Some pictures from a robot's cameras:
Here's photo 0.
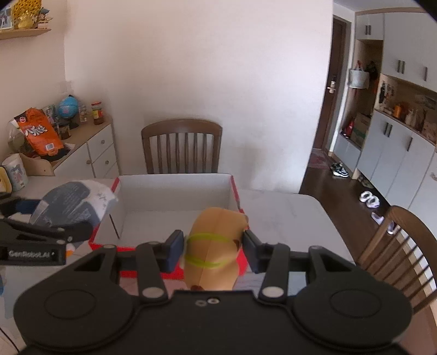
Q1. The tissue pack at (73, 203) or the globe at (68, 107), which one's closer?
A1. The tissue pack.

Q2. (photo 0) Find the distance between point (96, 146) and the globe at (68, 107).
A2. 0.349 m.

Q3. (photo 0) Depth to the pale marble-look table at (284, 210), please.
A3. 0.548 m.

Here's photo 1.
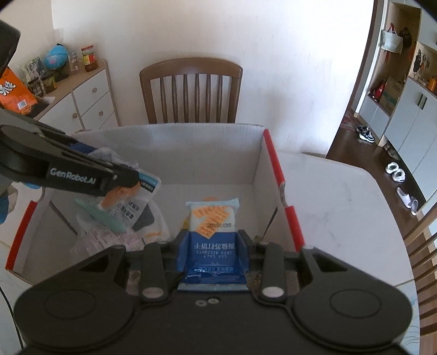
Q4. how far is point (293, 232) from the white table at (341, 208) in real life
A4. 0.212 m.

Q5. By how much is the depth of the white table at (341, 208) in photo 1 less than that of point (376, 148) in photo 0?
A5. 1.437 m.

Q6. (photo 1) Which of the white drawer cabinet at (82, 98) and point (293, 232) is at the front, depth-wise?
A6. Point (293, 232).

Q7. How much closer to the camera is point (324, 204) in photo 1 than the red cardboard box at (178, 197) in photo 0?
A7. 0.194 m.

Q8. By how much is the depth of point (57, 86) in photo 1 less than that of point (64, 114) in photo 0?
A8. 0.250 m.

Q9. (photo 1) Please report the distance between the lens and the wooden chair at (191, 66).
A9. 0.785 m.

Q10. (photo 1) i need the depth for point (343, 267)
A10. 0.065 m.

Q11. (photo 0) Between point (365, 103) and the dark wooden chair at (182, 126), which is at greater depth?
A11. Point (365, 103).

